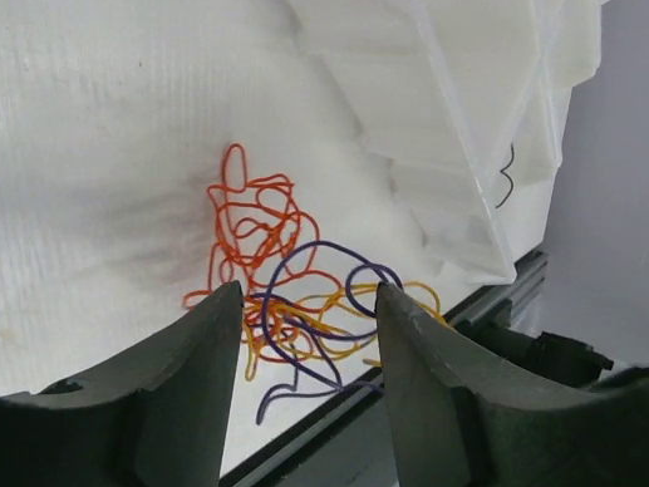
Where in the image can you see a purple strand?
(320,244)

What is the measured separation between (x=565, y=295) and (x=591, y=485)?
0.925 m

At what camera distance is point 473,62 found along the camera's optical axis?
34.7 centimetres

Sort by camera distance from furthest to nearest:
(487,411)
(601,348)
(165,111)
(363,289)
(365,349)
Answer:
(601,348)
(365,349)
(363,289)
(165,111)
(487,411)

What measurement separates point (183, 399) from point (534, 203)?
714 mm

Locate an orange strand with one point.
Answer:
(247, 221)

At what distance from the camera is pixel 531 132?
40.4cm

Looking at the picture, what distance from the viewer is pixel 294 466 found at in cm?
36.0

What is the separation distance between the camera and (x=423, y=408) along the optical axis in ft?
0.289

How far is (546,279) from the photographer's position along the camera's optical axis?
2.898ft

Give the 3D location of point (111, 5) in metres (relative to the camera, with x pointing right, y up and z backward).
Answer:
(-0.079, 0.088, -0.178)

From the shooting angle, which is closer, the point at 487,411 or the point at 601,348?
the point at 487,411

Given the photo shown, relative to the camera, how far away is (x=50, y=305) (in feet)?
0.616

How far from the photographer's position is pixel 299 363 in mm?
329

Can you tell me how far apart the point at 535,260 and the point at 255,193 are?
0.690 metres

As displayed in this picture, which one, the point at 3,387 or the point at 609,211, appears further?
the point at 609,211

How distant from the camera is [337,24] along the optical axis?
0.766 feet

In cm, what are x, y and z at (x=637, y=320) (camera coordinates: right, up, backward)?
(51.4, -12.7, -81.6)

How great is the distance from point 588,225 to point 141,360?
872 mm

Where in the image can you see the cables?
[285,265]
